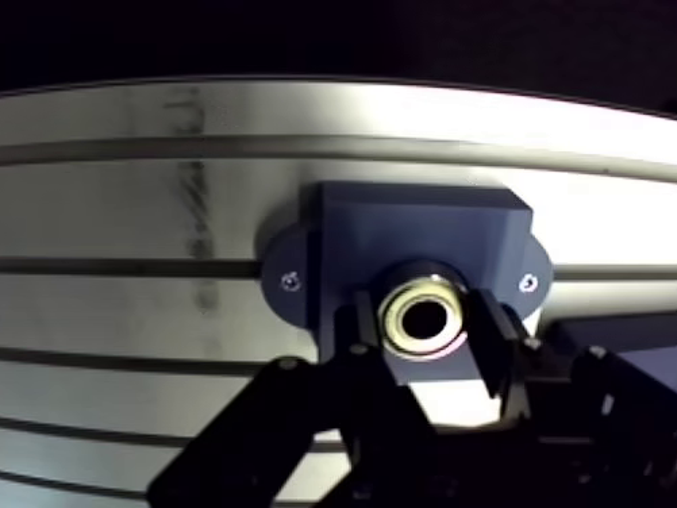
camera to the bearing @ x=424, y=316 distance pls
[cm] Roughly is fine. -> It's 18 centimeters away.
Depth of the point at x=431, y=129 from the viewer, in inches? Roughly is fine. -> 7 inches, roughly.
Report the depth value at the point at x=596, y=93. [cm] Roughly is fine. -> That's 19 centimeters.
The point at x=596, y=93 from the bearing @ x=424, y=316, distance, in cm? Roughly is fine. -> My estimate is 12 centimeters.
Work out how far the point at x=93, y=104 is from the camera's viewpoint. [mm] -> The point at x=93, y=104 sits about 173 millimeters away.
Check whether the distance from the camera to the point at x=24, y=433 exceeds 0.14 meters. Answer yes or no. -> Yes
